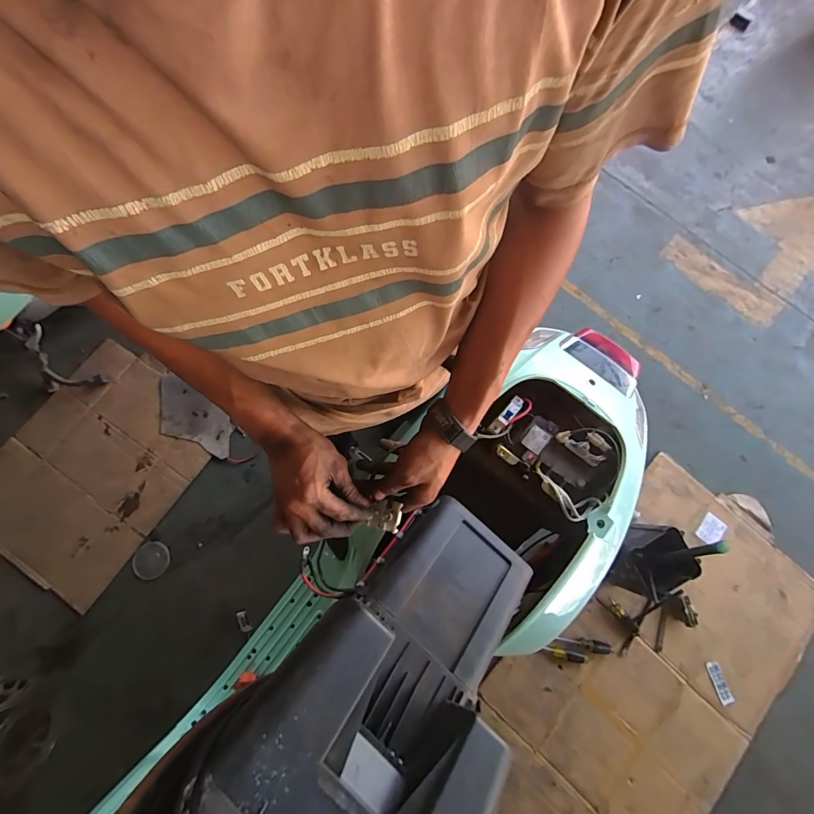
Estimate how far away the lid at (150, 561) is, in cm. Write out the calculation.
Edge pixels: (130, 560), (170, 560)
Real size ≈ 13.5 cm
Size in pixels = 170 - 130 = 40 px
Focal length ≈ 390 px
Distance from the camera = focal length × real size / size in pixels = 390 × 13.5 / 40 = 131.6 cm
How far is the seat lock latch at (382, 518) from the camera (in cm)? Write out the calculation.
Edge pixels: (368, 510), (401, 519)
Real size ≈ 4.0 cm
Size in pixels = √((401 - 368)² + (519 - 510)²) = 34 px
Distance from the camera = focal length × real size / size in pixels = 390 × 4.0 / 34 = 45.9 cm
